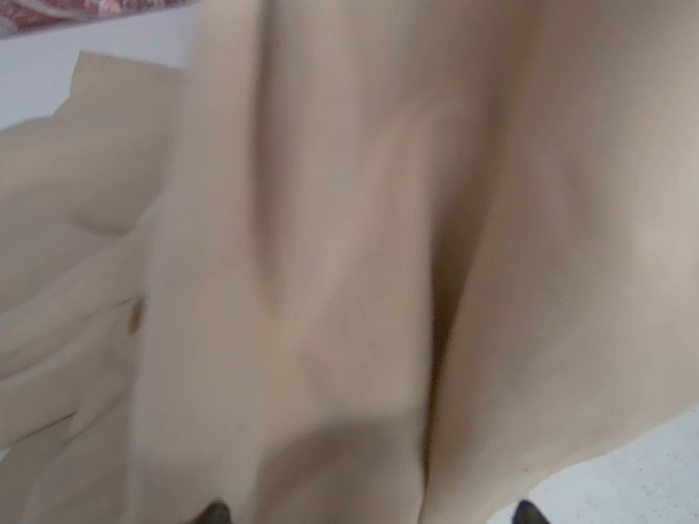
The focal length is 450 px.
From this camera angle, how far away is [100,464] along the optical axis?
0.723 feet

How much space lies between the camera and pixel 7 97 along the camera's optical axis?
0.340m

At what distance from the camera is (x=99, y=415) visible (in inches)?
9.11

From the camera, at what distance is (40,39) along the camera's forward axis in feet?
1.219

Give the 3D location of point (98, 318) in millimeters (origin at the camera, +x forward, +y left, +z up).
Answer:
(248, 133, -28)

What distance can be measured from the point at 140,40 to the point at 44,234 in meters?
0.176

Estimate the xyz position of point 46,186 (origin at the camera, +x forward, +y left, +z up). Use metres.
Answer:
(0.303, 0.195, 0.046)

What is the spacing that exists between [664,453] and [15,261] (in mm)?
377

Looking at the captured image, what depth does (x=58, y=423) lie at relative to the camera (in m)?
0.232

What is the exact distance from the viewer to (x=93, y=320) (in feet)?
0.811

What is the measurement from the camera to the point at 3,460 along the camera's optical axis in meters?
0.224

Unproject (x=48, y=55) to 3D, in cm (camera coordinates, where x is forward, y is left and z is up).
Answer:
(36.3, 23.2, 14.9)

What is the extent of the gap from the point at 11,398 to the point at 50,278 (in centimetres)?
7.0

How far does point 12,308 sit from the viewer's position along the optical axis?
26.2 cm

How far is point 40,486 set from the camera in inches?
8.44
